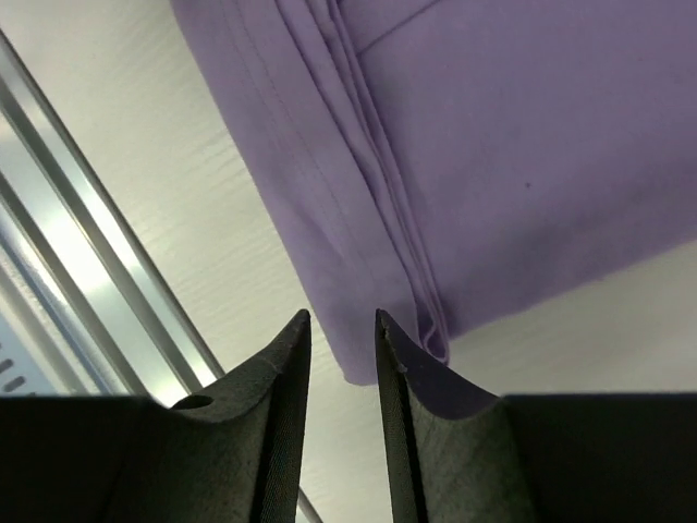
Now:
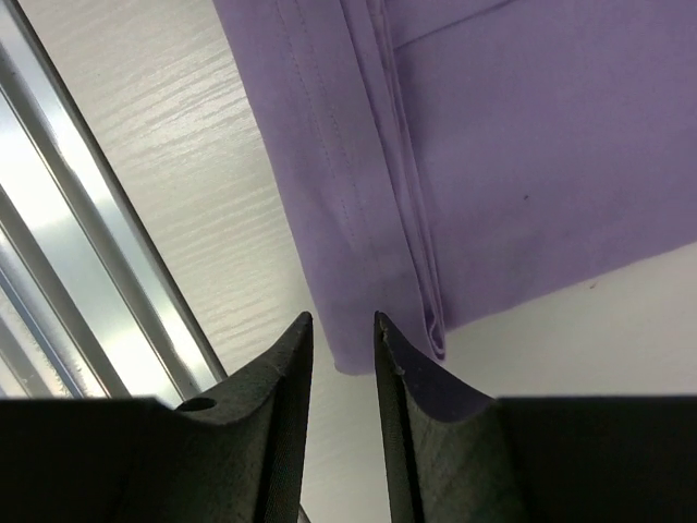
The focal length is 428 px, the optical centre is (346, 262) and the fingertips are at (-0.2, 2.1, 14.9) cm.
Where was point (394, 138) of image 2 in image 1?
[364, 144]
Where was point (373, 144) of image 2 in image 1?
[342, 153]
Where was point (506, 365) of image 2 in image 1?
[515, 369]
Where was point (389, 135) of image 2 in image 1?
[357, 141]
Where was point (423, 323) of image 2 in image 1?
[417, 332]
